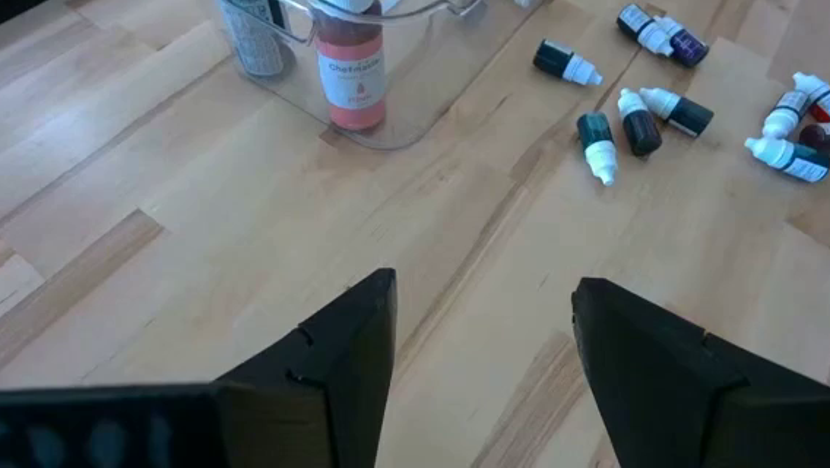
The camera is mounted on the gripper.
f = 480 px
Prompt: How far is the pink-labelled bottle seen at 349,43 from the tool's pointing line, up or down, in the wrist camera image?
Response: 5.3 centimetres up.

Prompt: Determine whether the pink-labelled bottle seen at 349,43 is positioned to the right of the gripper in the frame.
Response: No.

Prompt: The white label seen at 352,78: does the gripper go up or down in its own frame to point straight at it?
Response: Up.

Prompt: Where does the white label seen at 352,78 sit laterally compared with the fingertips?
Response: 6.1 centimetres left.

